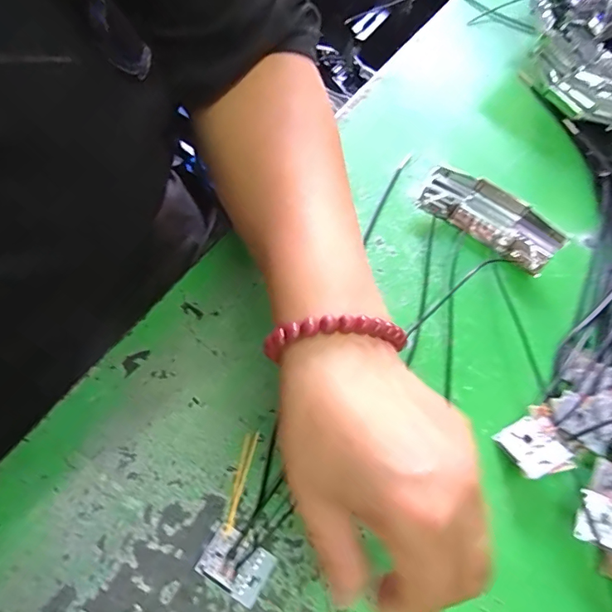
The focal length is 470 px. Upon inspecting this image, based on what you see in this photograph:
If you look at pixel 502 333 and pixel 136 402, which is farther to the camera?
pixel 502 333

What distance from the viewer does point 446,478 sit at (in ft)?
0.546

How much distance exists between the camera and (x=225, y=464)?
0.252 meters

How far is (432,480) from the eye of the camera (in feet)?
0.537

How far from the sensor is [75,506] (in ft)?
0.777

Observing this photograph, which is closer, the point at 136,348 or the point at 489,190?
the point at 136,348

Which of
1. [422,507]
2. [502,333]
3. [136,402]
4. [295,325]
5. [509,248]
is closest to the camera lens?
[422,507]

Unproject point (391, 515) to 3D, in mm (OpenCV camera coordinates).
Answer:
(30, 73, 162)

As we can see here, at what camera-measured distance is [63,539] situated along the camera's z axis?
0.230 meters

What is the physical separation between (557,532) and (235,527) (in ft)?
0.565

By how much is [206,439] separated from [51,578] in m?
0.094

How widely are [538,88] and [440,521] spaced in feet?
1.297

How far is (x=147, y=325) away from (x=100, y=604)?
14.5 centimetres

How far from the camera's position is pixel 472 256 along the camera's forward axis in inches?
12.67

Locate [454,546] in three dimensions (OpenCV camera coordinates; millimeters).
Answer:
(53, 86, 165)

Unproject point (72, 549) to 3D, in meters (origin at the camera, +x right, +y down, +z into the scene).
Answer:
(-0.115, 0.120, 0.228)

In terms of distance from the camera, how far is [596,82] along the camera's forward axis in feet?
1.226

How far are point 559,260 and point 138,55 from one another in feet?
0.989

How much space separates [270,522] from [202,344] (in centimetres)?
10.7

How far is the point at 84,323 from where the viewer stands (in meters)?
0.295

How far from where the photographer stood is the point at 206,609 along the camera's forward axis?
0.222 m

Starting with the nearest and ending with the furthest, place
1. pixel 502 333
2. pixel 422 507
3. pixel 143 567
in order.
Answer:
pixel 422 507 < pixel 143 567 < pixel 502 333

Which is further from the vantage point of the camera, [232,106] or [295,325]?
[232,106]
